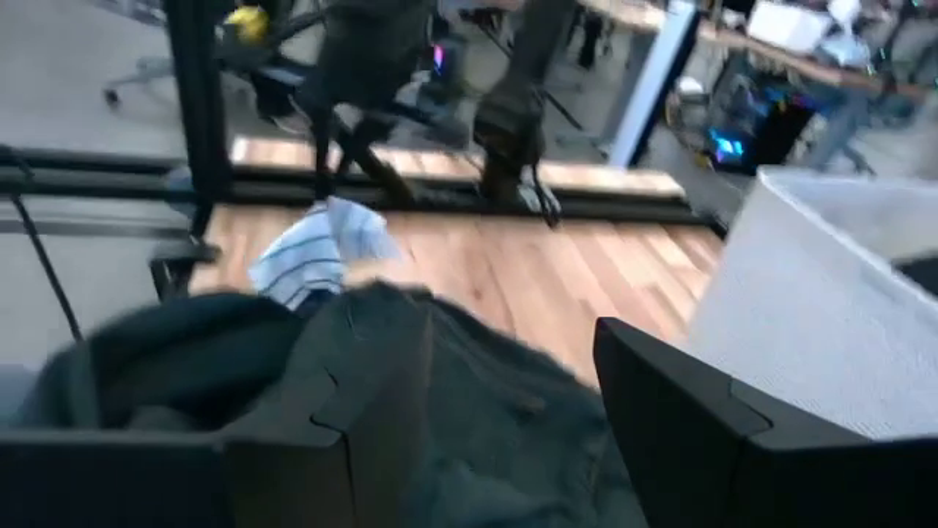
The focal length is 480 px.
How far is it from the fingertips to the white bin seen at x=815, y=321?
That's about 310 millimetres.
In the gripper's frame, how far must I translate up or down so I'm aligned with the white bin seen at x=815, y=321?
You'd move 93 millimetres down.
